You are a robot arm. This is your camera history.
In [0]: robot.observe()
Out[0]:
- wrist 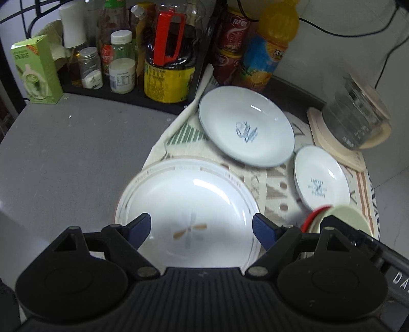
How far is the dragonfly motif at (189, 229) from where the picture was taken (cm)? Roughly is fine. 26
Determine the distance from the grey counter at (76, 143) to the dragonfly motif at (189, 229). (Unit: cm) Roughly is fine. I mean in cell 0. 24
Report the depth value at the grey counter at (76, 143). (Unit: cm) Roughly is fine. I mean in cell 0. 28
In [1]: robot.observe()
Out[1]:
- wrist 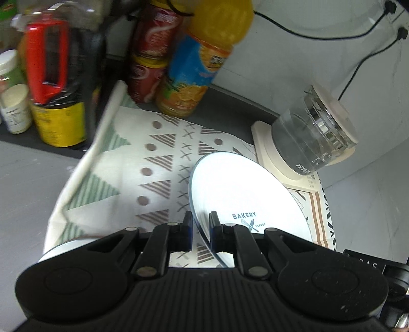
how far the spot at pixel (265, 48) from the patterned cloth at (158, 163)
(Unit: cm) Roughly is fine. 29
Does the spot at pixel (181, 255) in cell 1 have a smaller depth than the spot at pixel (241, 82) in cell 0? Yep.
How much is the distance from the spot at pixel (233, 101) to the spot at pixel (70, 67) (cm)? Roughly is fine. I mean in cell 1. 34
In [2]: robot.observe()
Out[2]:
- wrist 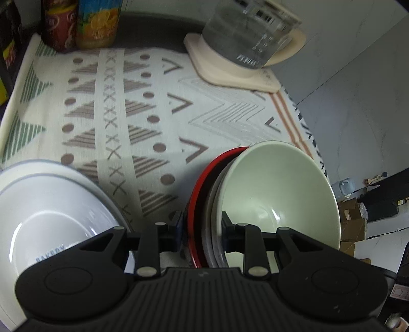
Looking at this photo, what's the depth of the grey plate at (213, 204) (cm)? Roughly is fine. 13
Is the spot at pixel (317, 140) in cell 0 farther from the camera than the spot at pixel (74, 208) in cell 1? Yep.
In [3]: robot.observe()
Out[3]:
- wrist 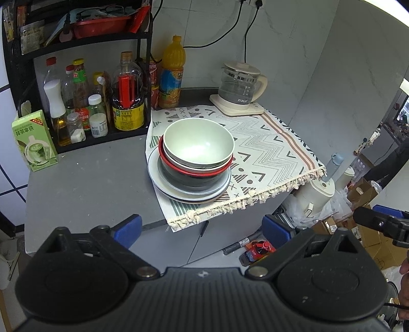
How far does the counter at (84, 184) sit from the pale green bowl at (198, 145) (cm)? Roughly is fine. 30
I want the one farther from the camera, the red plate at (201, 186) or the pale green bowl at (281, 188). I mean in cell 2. pale green bowl
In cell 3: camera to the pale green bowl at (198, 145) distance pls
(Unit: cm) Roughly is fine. 45
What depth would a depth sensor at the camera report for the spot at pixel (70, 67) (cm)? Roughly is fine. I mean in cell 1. 14
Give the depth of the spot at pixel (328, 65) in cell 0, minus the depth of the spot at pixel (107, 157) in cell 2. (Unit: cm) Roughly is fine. 16
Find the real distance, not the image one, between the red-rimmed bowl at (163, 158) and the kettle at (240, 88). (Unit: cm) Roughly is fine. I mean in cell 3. 46
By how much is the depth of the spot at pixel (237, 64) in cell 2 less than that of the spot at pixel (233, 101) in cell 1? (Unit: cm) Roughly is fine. 10
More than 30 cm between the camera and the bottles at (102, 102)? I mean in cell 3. Yep.
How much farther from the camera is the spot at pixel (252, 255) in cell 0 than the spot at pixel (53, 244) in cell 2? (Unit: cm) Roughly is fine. 9
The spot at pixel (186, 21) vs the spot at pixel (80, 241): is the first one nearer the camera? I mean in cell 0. Nope.
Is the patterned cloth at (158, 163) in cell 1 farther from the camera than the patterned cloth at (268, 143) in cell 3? Nope.
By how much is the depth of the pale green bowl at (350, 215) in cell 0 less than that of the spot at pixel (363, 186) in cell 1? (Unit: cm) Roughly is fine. 52
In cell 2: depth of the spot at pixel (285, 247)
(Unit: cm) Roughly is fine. 8
